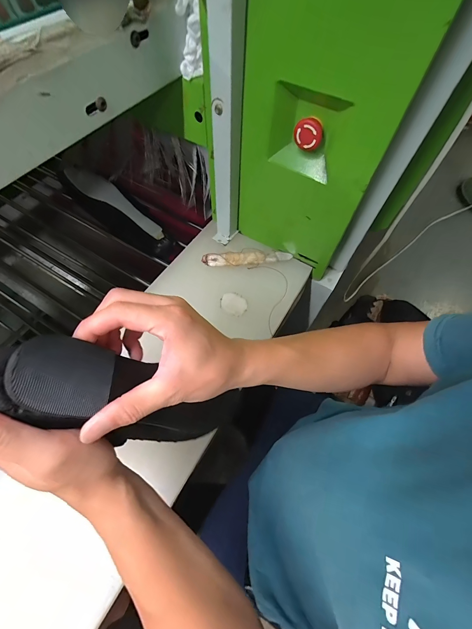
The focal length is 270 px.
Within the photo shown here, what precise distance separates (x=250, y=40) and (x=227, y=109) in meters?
0.070

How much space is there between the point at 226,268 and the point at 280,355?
0.275 meters

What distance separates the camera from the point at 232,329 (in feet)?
1.548

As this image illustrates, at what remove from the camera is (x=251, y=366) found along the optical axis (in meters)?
0.265

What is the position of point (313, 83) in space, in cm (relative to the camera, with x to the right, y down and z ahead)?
(8.6, -25.6, 30.2)

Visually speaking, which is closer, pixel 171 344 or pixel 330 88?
pixel 171 344

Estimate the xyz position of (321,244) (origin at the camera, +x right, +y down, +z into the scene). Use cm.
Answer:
(15.2, -12.4, 48.7)

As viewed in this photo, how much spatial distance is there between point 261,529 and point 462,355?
352mm

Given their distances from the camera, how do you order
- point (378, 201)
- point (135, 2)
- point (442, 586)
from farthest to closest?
point (378, 201)
point (135, 2)
point (442, 586)

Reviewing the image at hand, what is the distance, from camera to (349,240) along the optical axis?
50.9 centimetres

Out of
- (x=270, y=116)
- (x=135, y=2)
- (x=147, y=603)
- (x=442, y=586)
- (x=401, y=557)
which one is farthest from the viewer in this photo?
(x=270, y=116)

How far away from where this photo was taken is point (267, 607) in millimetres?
407

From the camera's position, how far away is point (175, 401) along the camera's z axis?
0.227m

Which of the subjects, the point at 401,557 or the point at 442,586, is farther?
the point at 401,557

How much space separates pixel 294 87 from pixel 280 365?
0.328 m

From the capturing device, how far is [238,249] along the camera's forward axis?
0.550m

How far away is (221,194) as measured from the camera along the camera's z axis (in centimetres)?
48.4

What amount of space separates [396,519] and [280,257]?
0.422 m

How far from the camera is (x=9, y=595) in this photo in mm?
319

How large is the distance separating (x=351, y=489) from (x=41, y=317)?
0.828 metres

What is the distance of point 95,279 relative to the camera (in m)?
0.827

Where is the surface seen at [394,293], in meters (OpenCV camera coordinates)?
(1.078, -0.144, 1.854)

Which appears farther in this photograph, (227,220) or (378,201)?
(227,220)
